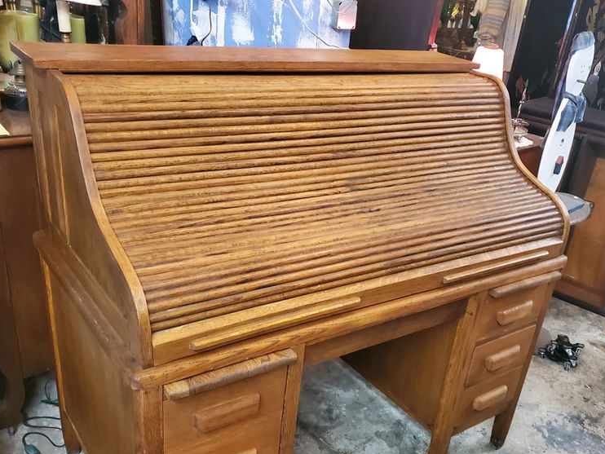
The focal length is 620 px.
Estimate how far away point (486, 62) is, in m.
2.393
